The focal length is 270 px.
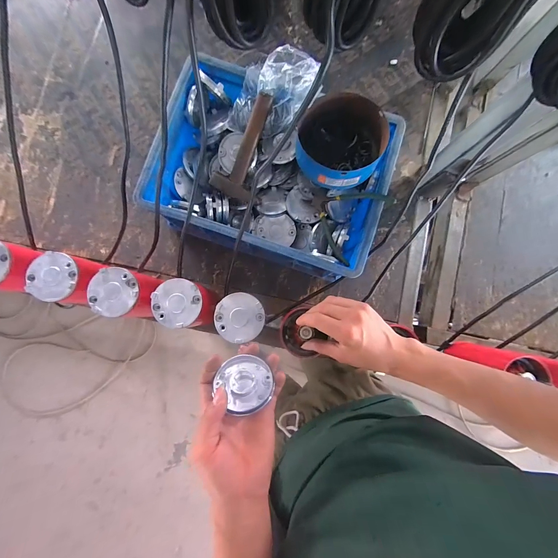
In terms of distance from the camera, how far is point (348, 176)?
0.426m

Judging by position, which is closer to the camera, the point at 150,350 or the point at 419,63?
the point at 419,63

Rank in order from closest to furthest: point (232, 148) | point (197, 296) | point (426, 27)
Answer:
point (426, 27) → point (197, 296) → point (232, 148)

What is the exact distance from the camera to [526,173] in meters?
0.634

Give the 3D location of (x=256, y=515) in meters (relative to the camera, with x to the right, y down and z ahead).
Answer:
(-0.024, 0.243, 0.278)

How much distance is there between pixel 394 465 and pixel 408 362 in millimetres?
117

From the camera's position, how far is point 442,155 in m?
0.534

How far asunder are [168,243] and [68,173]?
0.932 ft

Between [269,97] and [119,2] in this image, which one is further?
[119,2]

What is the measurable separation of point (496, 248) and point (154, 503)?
201.2cm

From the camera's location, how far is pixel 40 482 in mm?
1479

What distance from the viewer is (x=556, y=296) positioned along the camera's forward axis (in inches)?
23.66

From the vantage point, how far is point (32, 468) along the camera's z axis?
1485 millimetres

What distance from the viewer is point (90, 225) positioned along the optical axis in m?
0.594

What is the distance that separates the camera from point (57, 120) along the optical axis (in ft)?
2.044

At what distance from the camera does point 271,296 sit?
595 mm

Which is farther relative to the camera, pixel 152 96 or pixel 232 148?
pixel 152 96

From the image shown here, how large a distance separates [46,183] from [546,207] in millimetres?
1154

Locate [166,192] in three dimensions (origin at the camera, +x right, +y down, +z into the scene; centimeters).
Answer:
(-22.0, -16.8, 52.6)

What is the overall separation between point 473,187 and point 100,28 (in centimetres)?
93.1

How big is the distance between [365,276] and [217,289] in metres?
0.324

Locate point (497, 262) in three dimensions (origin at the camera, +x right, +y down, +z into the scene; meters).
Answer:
(0.492, -0.038, 0.609)

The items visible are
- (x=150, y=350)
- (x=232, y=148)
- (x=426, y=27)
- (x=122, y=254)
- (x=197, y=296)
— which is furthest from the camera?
(x=150, y=350)
